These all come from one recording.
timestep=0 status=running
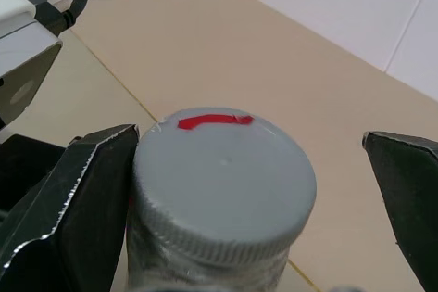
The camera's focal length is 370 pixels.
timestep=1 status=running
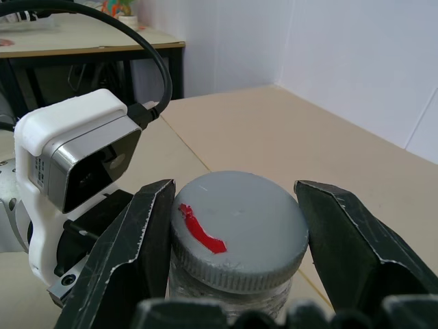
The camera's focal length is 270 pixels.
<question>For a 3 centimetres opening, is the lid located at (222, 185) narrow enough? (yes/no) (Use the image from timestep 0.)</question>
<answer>No</answer>
